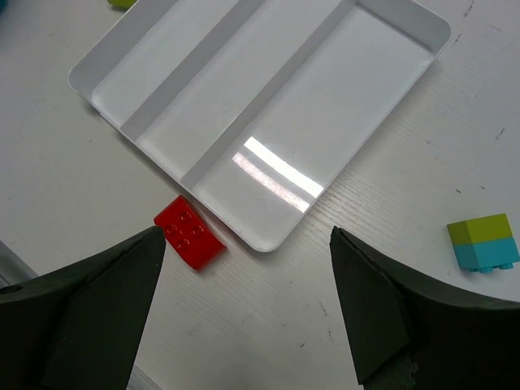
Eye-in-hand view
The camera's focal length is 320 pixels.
Q: Does the gripper overshoot the red lego seen at (190, 237) with its fingertips when it advances 10 centimetres in its pointing direction?
1. Yes 2. No
A: 1
Q: Moving the lime brick seen at (491, 227) horizontally to reach the red lego seen at (190, 237): right or left?
1. right 2. left
A: 2
Q: Looking at this image, would you say the cyan lego seen at (497, 253) sits more than 40 centimetres from the gripper's fingertips in a direct line?
1. No 2. Yes
A: 1
